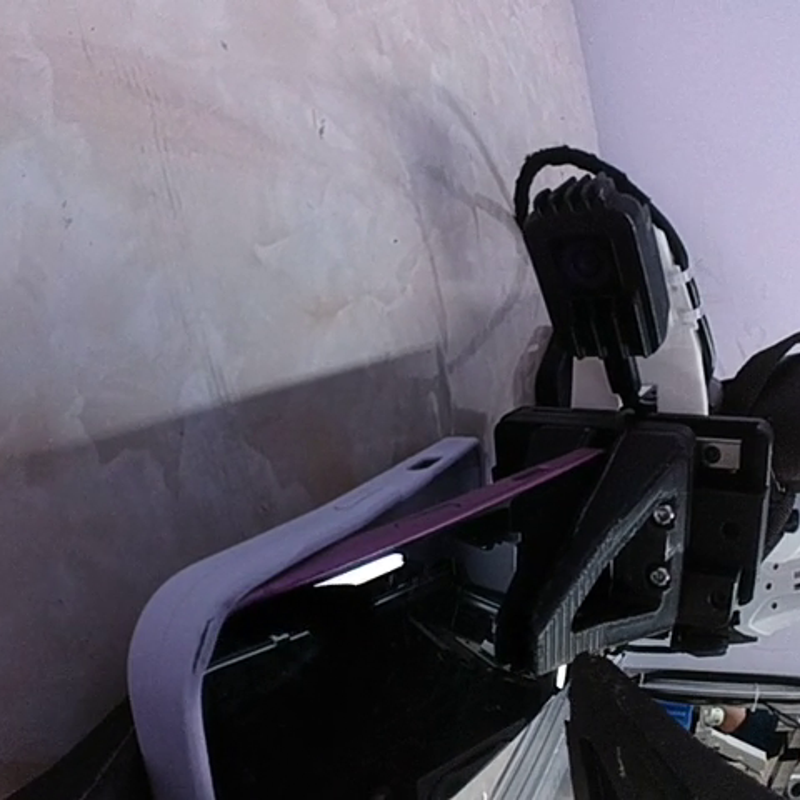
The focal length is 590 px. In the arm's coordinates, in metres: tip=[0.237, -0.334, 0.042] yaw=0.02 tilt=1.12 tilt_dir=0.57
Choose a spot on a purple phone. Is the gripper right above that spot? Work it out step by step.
Purple phone: at (499, 490)
Where the gripper would land: (234, 653)
Gap right in the image ≈ 0.038 m
Gap up in the image ≈ 0.032 m
Image right, in the arm's axes = (cos(yaw), sin(yaw)) = (cos(0.02), sin(0.02)) = (1.000, 0.020)
Image up, in the arm's axes = (-sin(yaw), cos(yaw)) = (-0.020, 1.000)
Move = gap right * image right + gap up * image up = 0.038 * (1.000, 0.020) + 0.032 * (-0.020, 1.000) = (0.037, 0.033) m
Target = tip + move = (0.237, -0.334) + (0.037, 0.033) = (0.274, -0.301) m
Distance to move = sqrt(0.037^2 + 0.033^2) = 0.050 m
Lined up (within 0.02 m)? 0.050 >= 0.02, so no
